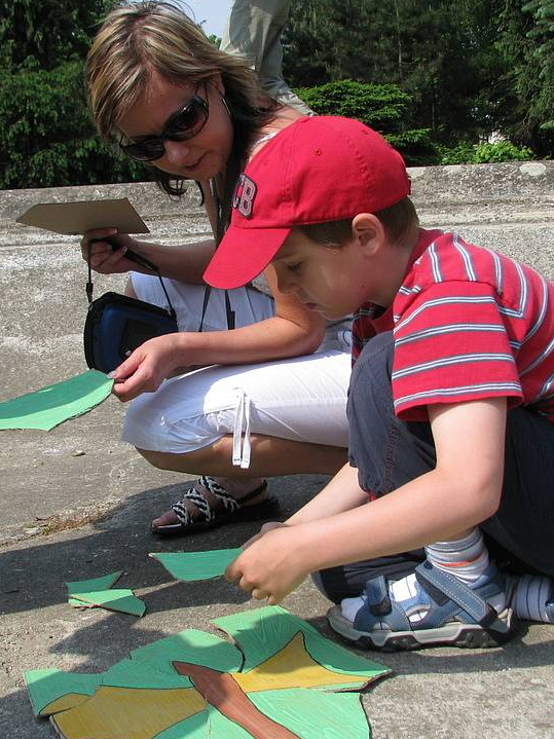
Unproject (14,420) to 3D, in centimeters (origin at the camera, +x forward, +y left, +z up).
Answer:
(179, 53, -10)

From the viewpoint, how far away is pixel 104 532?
2312mm

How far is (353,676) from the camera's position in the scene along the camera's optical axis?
4.80 ft

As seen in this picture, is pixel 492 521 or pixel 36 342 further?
pixel 36 342

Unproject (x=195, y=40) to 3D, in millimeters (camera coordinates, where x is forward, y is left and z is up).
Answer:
(2144, 196, 793)

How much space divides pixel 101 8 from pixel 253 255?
19.9 meters

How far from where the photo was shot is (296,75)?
21043 millimetres

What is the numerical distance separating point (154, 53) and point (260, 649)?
1331 mm

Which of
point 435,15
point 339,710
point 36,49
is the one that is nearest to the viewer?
point 339,710

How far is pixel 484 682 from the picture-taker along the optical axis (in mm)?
1450

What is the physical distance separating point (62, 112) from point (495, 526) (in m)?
10.9

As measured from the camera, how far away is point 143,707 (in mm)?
1404

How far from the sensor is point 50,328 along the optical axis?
4.01 meters

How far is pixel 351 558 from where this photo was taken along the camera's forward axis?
4.40ft

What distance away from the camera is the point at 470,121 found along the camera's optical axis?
2162 cm

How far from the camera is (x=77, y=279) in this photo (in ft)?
13.3

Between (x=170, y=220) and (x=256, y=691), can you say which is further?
(x=170, y=220)

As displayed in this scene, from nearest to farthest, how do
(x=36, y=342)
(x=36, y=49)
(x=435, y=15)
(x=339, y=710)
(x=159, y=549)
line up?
(x=339, y=710), (x=159, y=549), (x=36, y=342), (x=36, y=49), (x=435, y=15)

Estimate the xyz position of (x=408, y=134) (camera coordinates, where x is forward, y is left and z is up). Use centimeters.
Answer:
(1511, -223, 400)

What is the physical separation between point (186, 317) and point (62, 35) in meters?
15.8

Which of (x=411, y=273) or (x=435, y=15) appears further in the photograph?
(x=435, y=15)

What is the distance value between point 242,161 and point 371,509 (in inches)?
42.8

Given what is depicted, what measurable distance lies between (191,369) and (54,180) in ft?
31.2
